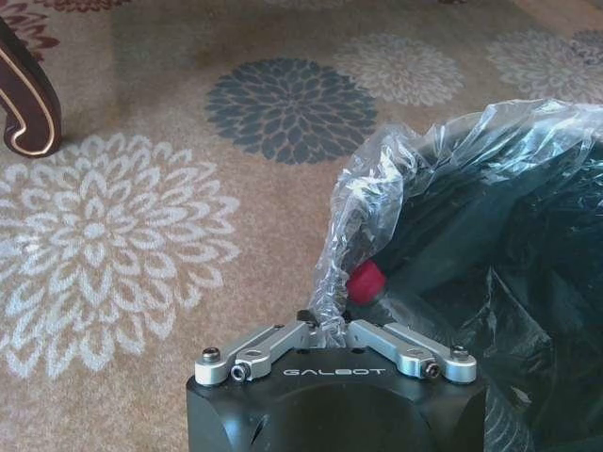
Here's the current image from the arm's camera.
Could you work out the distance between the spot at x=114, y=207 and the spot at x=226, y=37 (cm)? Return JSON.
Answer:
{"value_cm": 60.1}
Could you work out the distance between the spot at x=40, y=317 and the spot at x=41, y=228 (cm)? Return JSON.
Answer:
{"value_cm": 15.8}
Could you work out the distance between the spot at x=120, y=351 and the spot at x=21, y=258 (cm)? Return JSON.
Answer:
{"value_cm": 22.4}
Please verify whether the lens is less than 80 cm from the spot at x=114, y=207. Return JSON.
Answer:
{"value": true}
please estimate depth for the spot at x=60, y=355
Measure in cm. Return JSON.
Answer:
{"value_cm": 47.8}
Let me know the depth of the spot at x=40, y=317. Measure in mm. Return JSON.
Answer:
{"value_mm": 504}
